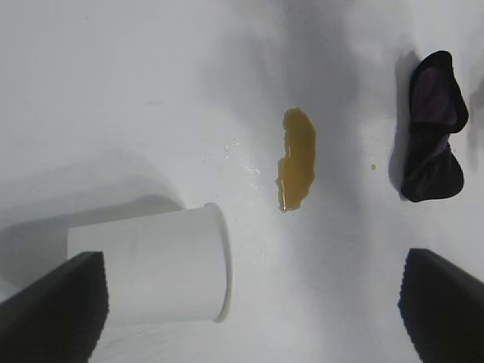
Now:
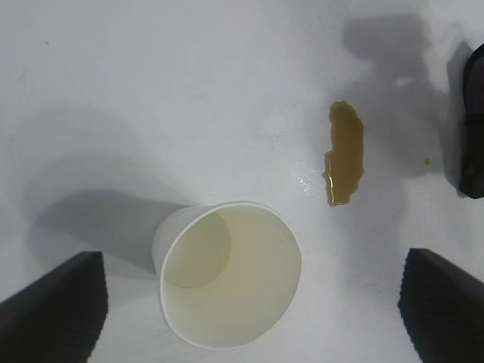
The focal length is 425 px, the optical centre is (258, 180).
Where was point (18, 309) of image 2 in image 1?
on the gripper
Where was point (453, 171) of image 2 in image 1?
[397, 176]
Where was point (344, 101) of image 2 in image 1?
[298, 108]
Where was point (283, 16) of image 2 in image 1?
[238, 19]
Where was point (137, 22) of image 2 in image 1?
[83, 21]
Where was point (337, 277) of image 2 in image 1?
[287, 281]
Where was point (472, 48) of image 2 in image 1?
[419, 59]
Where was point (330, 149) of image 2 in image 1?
[283, 155]
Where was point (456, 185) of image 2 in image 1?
[399, 189]
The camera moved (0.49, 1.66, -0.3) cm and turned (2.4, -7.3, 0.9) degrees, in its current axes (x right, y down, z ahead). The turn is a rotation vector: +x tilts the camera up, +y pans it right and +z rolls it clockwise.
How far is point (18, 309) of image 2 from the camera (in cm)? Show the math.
Match in image 1: it moves with the camera, so can't triangulate
Estimated depth ≈ 8.7 cm
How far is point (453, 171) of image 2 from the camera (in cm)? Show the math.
Match in image 1: (397, 176)
Lens distortion: small
Without the rotation = (397, 176) rotated by (-2.4, 7.3, -0.9) degrees = (460, 191)
Shift in y = 191 - 171 = 20 px
Pixels from centre = 191 - 180 = 11 px
Depth = (focal length · move down - pixels from centre · move ahead) / shift = (425 · 1.66 - 11 · (-0.3)) / 20 = (705.5 - (-3.3)) / 20 = 708.8 / 20 = 35.4 cm
